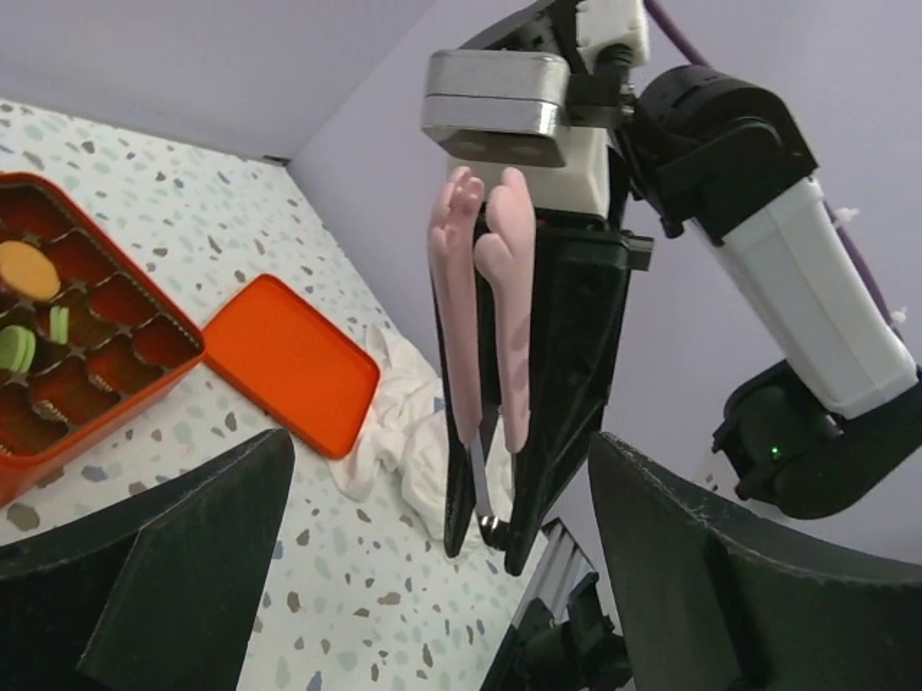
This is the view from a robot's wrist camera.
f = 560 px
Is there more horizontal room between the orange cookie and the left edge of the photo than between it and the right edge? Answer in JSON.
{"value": "no"}

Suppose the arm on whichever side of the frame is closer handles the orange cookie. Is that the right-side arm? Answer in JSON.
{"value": "no"}

